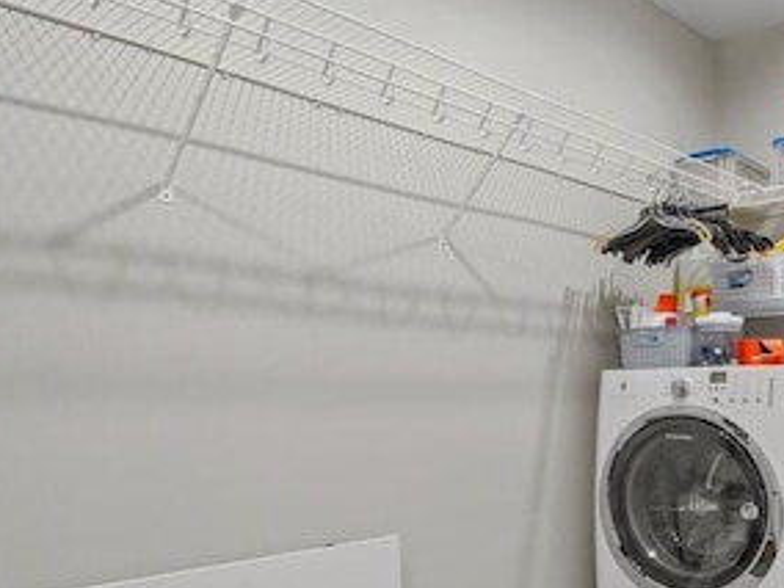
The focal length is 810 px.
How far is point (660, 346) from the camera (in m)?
2.521
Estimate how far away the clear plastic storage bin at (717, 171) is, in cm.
282.2
